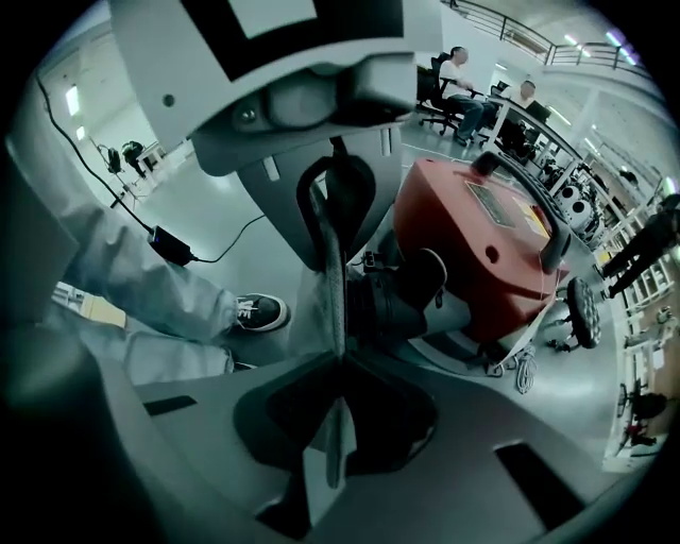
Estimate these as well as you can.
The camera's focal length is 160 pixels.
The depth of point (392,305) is 110 millimeters.
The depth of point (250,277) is 550 millimeters.
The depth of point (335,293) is 99 millimeters.
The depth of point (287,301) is 511 millimeters.
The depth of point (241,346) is 443 millimeters.
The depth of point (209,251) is 601 millimeters.
